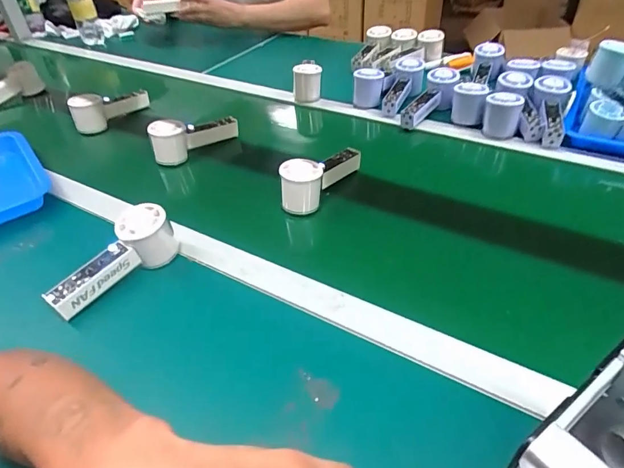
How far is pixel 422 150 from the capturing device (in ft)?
2.609

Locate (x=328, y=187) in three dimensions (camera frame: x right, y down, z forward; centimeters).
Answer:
(2.4, -6.8, 62.0)

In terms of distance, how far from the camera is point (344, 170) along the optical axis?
633 millimetres

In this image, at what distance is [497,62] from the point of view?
2.869 ft

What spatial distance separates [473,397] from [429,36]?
0.830 m

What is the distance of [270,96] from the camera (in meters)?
0.940

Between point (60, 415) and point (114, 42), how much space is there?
1423 mm

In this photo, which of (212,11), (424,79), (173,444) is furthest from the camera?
(212,11)

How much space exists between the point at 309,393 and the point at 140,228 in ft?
0.862

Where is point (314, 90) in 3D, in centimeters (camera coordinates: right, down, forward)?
(0.5, -30.4, 90.4)

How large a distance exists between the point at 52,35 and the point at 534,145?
4.953ft

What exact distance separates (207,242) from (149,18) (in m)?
0.993

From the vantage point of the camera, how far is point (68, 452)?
216 mm

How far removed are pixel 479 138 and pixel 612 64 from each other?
235 millimetres

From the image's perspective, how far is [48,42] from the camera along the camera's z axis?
1346 mm

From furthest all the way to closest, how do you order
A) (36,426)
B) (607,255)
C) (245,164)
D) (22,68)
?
(22,68) > (245,164) > (607,255) > (36,426)

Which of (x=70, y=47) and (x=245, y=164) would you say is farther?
(x=70, y=47)

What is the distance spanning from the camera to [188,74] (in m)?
1.029

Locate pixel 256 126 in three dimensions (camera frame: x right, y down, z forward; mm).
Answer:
(-135, -262, 1037)

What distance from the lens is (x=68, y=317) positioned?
1.474 ft

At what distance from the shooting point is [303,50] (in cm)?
112.9

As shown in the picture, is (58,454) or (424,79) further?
(424,79)

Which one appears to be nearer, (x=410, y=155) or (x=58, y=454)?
(x=58, y=454)
